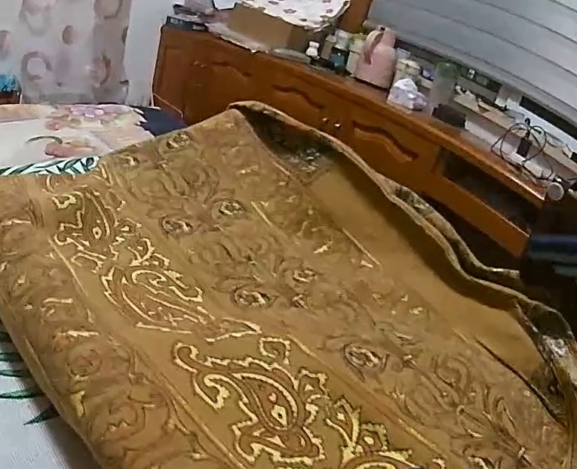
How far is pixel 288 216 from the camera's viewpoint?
0.33m

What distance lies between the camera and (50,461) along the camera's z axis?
13.5cm

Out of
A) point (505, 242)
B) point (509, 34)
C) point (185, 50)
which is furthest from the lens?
point (185, 50)

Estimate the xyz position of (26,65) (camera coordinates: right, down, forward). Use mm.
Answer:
(-1068, -805, 1719)

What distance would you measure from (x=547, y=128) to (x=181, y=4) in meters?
1.68

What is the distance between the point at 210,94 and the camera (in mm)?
1965

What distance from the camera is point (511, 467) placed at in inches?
6.63

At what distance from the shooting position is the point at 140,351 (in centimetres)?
16.0

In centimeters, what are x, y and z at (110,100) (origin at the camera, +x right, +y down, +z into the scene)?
(-81.4, -68.1, 209.2)

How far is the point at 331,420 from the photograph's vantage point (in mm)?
167

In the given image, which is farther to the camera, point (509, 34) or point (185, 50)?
point (185, 50)

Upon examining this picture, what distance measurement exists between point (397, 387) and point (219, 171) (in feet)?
0.68

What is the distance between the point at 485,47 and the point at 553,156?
1.694 ft

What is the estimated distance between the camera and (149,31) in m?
2.08

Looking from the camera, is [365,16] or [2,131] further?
[365,16]

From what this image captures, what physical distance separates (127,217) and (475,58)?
1.77 m

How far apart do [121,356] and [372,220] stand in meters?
0.23

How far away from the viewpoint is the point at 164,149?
0.33 m

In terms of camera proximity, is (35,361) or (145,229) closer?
(35,361)

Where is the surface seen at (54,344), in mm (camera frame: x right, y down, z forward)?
(-83, 37, 147)

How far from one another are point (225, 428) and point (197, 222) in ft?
0.57

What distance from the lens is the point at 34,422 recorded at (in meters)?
0.15

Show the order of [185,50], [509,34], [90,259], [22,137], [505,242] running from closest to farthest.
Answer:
[90,259], [22,137], [505,242], [509,34], [185,50]
